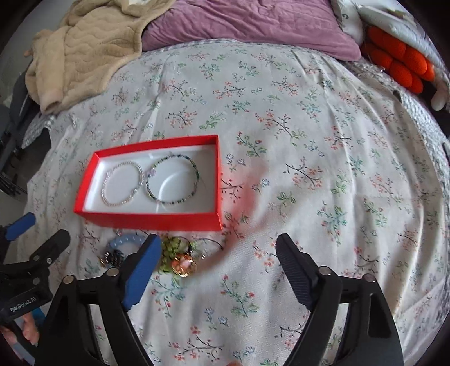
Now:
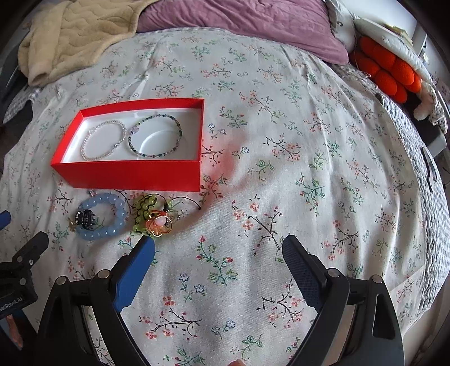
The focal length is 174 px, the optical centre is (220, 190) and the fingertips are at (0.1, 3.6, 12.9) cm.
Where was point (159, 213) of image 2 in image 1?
[184, 257]
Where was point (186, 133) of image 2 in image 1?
[202, 174]
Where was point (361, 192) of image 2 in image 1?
[384, 212]
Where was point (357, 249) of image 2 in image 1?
[376, 275]
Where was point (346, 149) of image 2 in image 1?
[369, 163]
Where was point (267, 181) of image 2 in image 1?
[288, 216]
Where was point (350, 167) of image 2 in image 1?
[373, 184]
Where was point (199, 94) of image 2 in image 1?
[214, 120]
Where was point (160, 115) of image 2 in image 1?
[175, 156]
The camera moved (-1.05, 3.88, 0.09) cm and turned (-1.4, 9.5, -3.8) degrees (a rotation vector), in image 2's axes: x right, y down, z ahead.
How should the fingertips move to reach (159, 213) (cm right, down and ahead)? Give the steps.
Match in image 1: (184, 257)
Lens distortion: small
With the camera's turn undone = (184, 257) rotated by (1.4, -9.5, 3.8) degrees = (149, 252)
Shift in y = 252 − 213 = 39 px
Pixels from centre = 252 − 190 = 62 px
Depth = (focal length × move down − pixels from centre × move ahead) ÷ shift = (174 × 3.88 − 62 × 0.09) ÷ 39 = (675.12 − 5.58) ÷ 39 = 669.54 ÷ 39 = 17.2 cm
Right of the camera ≈ -6.3 cm
Down from the camera ≈ 2.3 cm
Offset = (right, down, depth) − fingertips = (-6.3, 2.3, 17.2) − (0.1, 3.6, 12.9) = (-6.4, -1.3, 4.3) cm
Is that point where the fingertips would close? no
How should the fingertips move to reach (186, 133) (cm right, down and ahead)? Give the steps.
Match in image 1: (202, 174)
Lens distortion: too large to triangulate
Depth by eye ≈ 17.8 cm
Right of the camera ≈ -3.7 cm
Down from the camera ≈ -6.3 cm
Offset = (right, down, depth) − fingertips = (-3.7, -6.3, 17.8) − (0.1, 3.6, 12.9) = (-3.8, -9.9, 4.9) cm
Is that point where the fingertips would close? no
